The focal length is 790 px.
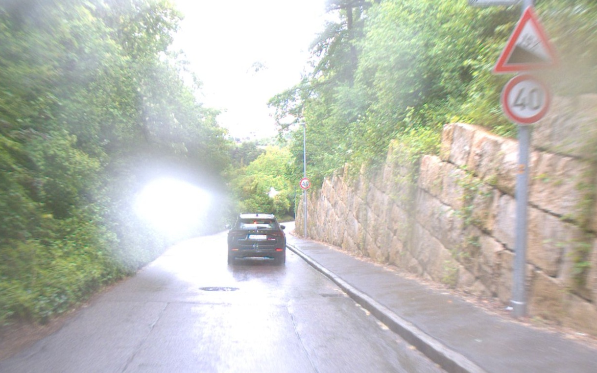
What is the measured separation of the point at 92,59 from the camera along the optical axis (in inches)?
627

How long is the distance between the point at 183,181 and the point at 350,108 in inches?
407

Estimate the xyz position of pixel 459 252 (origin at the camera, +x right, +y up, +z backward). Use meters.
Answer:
(2.75, -1.08, -13.58)

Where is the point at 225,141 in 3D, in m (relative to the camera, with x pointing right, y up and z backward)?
(-5.34, 3.17, -57.82)

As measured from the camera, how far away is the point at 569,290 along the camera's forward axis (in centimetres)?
914

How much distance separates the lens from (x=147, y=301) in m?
13.5

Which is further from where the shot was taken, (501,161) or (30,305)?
(501,161)

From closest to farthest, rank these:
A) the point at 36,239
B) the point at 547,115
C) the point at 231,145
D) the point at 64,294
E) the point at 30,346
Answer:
1. the point at 30,346
2. the point at 547,115
3. the point at 64,294
4. the point at 36,239
5. the point at 231,145

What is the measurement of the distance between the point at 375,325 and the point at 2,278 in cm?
517

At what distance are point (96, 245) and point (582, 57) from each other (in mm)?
9211

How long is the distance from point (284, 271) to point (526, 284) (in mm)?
11974

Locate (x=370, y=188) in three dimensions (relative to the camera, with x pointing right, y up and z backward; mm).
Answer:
(2117, -65, -23426)

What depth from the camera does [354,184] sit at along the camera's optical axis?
1049 inches

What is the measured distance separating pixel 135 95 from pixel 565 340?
1400cm

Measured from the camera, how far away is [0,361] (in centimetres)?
785

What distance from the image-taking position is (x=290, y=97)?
181 ft

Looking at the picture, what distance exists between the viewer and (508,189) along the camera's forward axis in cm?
1178

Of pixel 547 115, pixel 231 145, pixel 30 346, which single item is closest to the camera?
pixel 30 346

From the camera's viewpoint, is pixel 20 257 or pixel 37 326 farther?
pixel 20 257

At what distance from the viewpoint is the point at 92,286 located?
47.4 ft

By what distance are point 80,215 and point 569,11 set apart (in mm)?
9395

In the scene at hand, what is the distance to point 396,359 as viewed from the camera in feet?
28.7

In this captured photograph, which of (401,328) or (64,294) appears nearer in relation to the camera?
(401,328)
